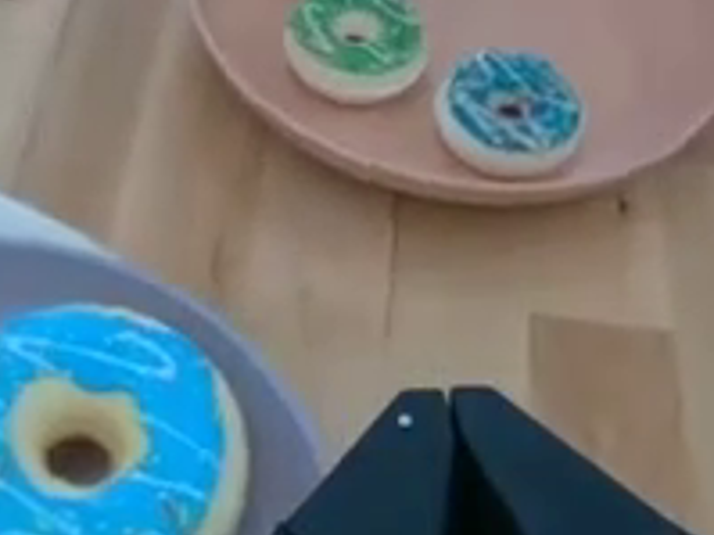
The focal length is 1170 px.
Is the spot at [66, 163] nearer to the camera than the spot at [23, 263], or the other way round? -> The spot at [23, 263] is closer.
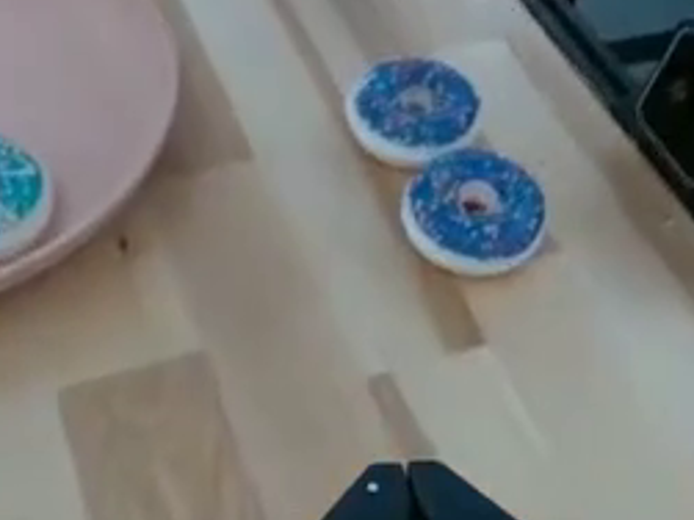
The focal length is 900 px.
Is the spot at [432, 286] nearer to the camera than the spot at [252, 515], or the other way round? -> The spot at [252, 515] is closer.
